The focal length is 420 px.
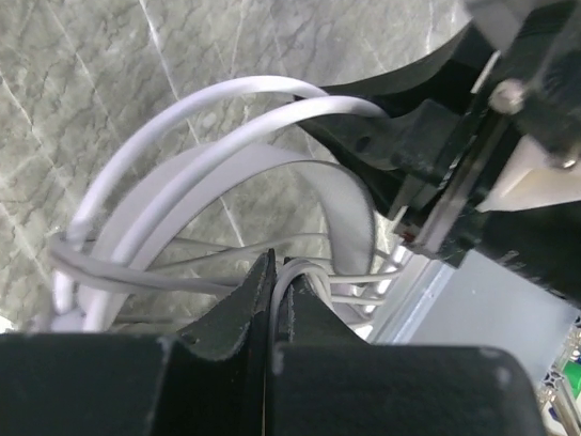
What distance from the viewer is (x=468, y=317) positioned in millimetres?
490

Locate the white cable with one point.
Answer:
(311, 268)

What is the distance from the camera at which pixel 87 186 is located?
0.728 feet

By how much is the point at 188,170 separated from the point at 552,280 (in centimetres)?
13.1

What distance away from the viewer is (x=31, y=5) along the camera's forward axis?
7.50 inches

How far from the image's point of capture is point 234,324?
8.5 cm

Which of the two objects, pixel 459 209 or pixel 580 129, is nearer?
pixel 580 129

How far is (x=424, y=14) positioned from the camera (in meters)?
0.335

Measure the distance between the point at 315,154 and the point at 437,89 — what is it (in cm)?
16.7

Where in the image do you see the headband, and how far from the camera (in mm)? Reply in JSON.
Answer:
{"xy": [225, 170], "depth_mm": 146}

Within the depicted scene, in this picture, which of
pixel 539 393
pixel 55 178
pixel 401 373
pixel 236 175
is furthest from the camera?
pixel 539 393

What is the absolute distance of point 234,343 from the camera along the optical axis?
7.3 cm

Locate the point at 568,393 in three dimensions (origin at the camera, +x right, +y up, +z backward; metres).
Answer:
(0.513, -0.324, -0.754)

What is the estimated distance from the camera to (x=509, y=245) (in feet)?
0.468

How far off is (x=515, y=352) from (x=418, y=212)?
21.69 inches

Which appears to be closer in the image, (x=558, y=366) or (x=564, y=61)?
(x=564, y=61)

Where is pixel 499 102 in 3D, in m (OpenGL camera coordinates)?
(0.038, 0.021, -0.074)

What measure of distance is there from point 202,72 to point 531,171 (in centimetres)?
19.4

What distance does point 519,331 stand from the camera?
584 mm
